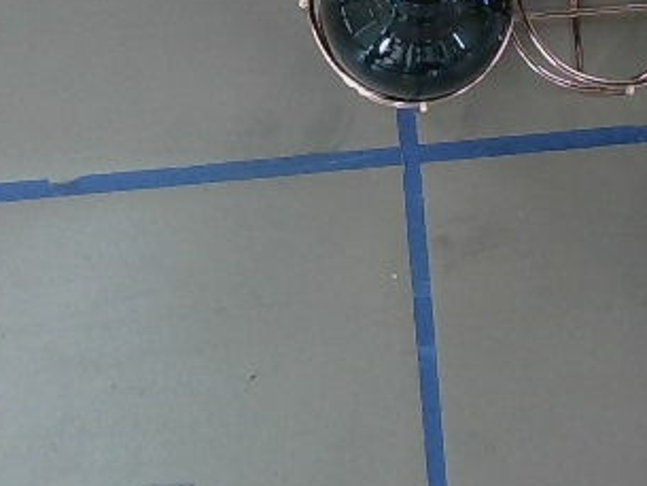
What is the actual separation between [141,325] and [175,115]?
11.3cm

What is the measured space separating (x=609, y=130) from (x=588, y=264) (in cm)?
7.2

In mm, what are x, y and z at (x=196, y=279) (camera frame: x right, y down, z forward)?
(-67, 18, 533)

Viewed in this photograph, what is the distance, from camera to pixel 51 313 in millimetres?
543

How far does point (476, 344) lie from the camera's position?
1.718ft

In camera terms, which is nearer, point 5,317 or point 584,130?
point 584,130

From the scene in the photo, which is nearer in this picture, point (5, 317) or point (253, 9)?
point (253, 9)

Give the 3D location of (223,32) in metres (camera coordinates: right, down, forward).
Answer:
(-0.053, -0.110, 0.515)

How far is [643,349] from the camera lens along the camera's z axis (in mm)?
515

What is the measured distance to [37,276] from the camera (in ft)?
1.776

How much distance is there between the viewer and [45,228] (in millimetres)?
537

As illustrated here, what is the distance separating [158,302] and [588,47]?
0.264m

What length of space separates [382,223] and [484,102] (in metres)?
0.084

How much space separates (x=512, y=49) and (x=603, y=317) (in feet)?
0.491

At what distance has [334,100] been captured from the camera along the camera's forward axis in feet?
1.687

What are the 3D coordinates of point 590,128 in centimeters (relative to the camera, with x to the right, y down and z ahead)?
(14.0, -6.0, 50.3)

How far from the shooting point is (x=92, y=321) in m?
0.542

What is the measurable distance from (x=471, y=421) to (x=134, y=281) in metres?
0.193

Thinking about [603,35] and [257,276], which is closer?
[603,35]

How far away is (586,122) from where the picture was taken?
1.650 ft

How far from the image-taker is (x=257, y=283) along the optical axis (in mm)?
531
